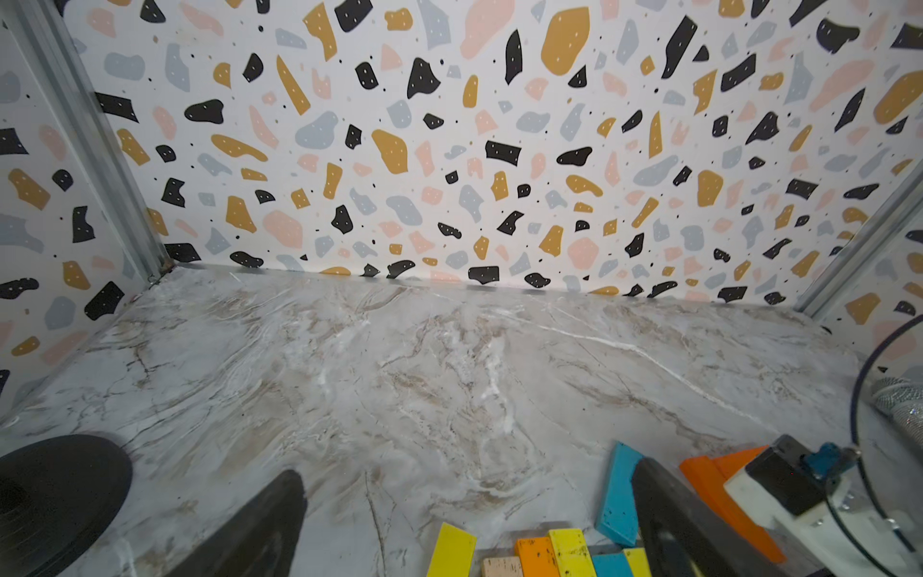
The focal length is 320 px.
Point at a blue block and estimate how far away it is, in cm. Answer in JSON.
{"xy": [617, 521], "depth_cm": 28.2}
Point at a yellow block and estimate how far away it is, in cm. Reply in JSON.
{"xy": [565, 537], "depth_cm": 26.8}
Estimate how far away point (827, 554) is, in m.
0.184
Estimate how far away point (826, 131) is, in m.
0.479
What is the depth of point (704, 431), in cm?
38.5
